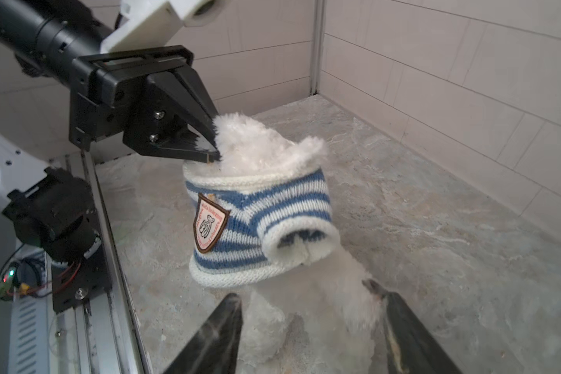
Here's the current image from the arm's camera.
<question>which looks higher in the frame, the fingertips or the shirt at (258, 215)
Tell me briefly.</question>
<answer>In the frame, the shirt at (258, 215) appears higher than the fingertips.</answer>
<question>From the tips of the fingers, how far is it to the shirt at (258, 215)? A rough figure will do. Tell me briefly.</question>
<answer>Close to 8 cm.</answer>
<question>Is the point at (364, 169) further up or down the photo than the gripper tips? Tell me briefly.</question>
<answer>The point at (364, 169) is further up in the photo.</answer>
